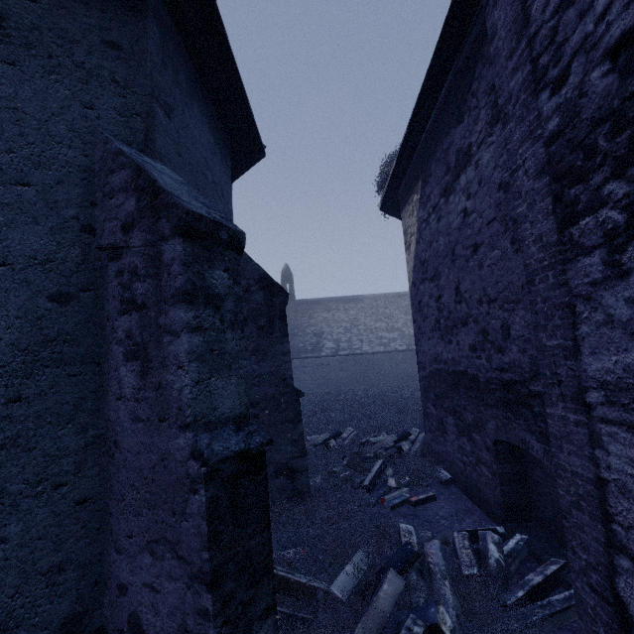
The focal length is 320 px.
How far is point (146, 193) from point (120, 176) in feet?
1.39

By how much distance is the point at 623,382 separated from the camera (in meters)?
1.86

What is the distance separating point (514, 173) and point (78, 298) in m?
3.96

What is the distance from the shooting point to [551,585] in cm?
362

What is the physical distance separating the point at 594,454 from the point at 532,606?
2.41m

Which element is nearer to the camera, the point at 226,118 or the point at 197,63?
the point at 197,63

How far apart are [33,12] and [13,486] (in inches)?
161

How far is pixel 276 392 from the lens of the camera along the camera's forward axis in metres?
5.72

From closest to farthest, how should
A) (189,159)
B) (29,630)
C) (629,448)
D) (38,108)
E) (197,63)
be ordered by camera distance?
1. (629,448)
2. (29,630)
3. (38,108)
4. (189,159)
5. (197,63)

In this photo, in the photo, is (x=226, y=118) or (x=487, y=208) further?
(x=226, y=118)

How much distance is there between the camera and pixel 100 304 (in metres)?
2.89

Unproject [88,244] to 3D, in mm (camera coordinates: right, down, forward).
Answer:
(-2088, -660, 2906)

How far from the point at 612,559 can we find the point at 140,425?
11.2 feet

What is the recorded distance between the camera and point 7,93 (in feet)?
8.89

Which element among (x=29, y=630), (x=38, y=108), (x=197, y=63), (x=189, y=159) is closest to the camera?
(x=29, y=630)

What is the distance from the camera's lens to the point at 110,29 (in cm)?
328

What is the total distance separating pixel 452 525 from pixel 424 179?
261 inches

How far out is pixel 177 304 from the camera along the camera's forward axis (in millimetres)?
2458

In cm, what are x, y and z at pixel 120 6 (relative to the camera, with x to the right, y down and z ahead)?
(-208, -329, 338)

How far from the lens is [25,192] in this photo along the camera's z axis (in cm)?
269

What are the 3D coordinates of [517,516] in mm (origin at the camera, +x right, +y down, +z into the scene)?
(3026, 3017, 4786)

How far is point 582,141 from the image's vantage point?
2.02m

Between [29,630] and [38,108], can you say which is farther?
[38,108]
